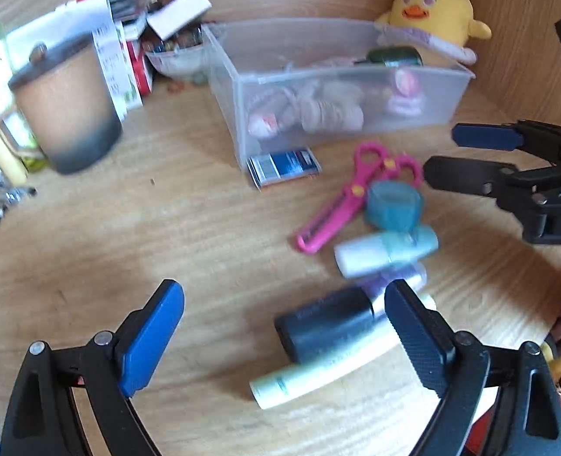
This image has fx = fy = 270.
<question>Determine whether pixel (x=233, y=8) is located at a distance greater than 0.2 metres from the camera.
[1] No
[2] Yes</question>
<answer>[2] Yes</answer>
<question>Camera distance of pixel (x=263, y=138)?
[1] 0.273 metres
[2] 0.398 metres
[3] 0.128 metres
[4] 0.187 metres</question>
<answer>[4] 0.187 metres</answer>
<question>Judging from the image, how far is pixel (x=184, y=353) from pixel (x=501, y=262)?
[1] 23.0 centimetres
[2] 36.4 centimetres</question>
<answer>[1] 23.0 centimetres</answer>
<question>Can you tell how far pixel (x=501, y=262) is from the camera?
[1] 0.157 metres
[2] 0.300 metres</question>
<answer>[1] 0.157 metres</answer>
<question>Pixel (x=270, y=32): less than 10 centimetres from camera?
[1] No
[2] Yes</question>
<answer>[1] No</answer>
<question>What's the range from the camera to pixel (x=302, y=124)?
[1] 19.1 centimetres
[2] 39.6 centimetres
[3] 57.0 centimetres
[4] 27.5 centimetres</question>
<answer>[1] 19.1 centimetres</answer>
